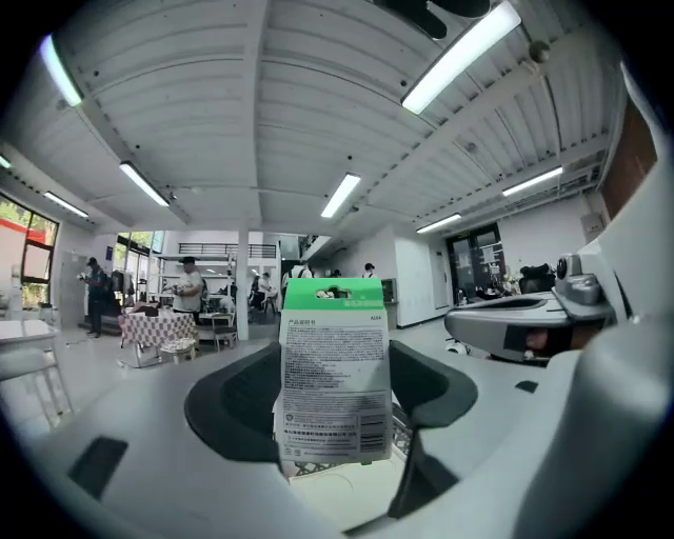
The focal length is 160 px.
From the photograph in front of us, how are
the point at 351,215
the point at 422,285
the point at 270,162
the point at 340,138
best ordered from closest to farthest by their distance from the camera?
the point at 340,138 < the point at 270,162 < the point at 351,215 < the point at 422,285

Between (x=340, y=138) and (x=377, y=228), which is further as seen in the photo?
(x=377, y=228)

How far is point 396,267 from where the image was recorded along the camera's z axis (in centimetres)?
393.8

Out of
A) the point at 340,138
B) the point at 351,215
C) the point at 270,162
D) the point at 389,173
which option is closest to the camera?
the point at 340,138

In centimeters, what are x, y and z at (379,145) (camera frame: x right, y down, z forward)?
(56.7, -160.1, 175.5)

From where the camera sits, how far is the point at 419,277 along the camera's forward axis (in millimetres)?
4149

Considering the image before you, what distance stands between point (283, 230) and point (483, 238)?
5.855 metres

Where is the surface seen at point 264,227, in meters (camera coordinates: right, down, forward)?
(-1.830, -1.012, 3.813)

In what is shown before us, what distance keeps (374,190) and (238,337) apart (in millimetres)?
4224

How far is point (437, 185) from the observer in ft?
8.338

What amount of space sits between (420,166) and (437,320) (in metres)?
4.000

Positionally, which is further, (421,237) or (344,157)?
(421,237)

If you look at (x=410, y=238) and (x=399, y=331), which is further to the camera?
(x=410, y=238)

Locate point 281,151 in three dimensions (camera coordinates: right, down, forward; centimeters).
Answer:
(-72.2, -154.0, 176.9)

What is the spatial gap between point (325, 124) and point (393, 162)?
1.155m

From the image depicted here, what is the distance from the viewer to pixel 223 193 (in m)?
2.390

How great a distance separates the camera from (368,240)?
4.828 m

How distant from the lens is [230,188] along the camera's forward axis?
2.206 m

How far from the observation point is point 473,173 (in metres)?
2.035

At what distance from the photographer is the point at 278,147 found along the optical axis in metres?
1.709

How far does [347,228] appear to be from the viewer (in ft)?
14.609

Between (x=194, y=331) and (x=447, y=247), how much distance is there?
6878 millimetres

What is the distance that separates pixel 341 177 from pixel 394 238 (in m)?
2.230
